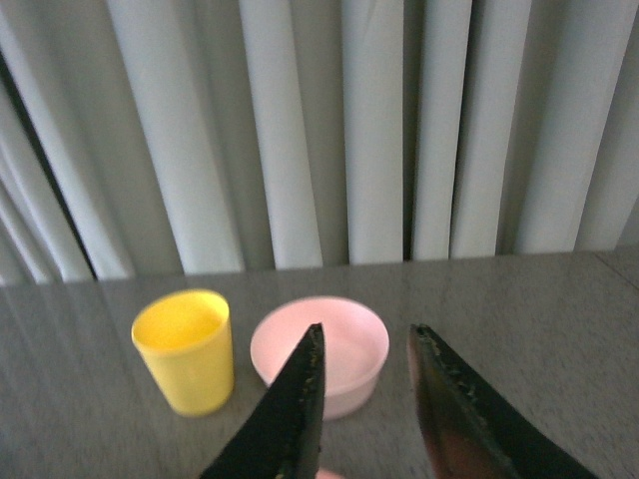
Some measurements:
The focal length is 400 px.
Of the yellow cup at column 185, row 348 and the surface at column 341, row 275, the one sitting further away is the surface at column 341, row 275.
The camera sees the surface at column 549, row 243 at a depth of 0.56 m.
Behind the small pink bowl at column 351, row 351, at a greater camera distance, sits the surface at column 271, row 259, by 0.19 m.
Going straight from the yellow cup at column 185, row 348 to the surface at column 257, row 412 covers 0.25 m.
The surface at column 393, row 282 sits 0.52 m from the camera.
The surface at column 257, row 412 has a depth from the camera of 0.07 m.
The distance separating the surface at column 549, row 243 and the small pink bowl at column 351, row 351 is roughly 0.35 m.
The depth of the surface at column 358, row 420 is 0.33 m.
